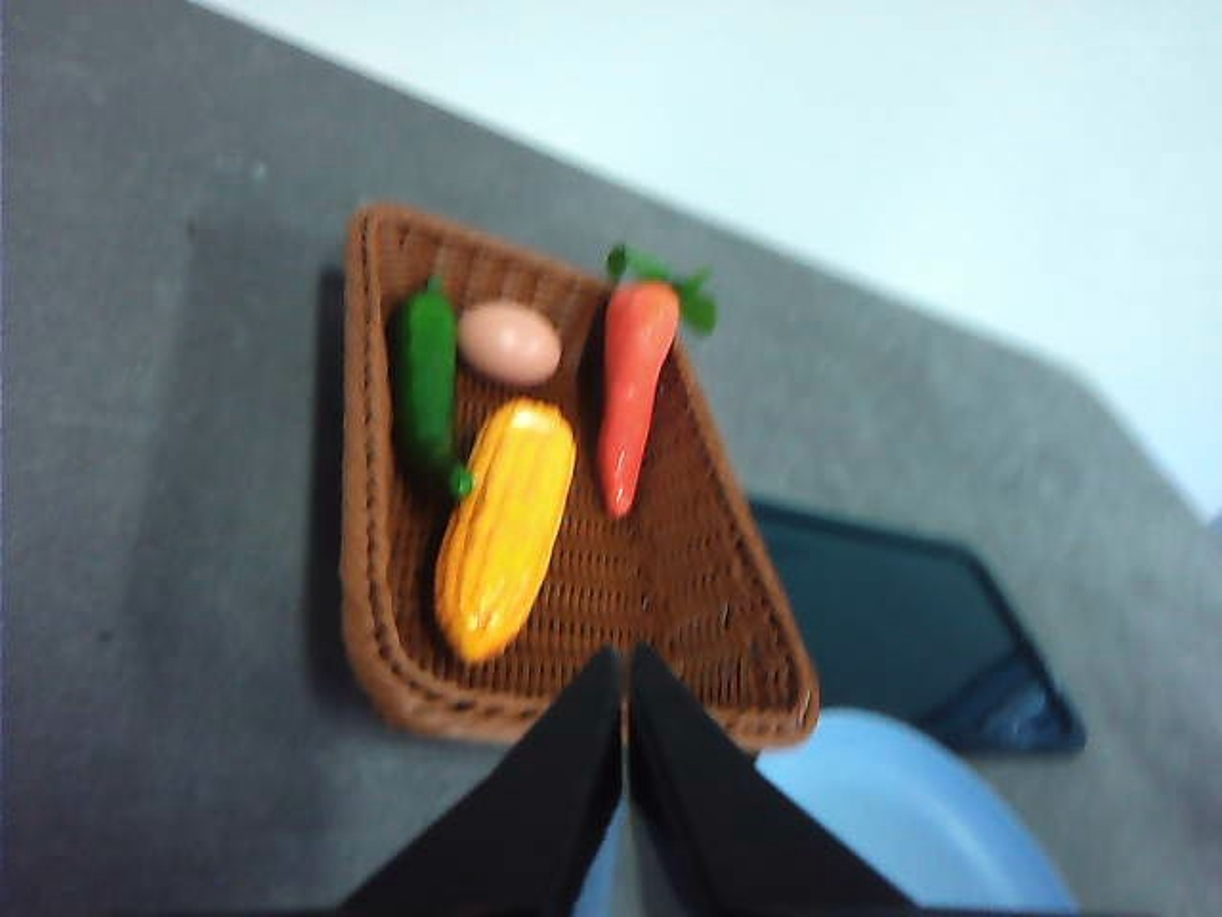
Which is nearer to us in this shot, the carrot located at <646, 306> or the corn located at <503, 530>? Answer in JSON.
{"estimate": "corn"}
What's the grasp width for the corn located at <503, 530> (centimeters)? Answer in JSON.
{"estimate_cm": 4.2}
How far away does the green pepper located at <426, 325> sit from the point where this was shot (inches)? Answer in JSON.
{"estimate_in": 17.2}
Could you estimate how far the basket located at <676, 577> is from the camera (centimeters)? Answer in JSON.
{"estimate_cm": 42.6}
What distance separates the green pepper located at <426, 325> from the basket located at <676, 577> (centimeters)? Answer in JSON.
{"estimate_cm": 17.8}
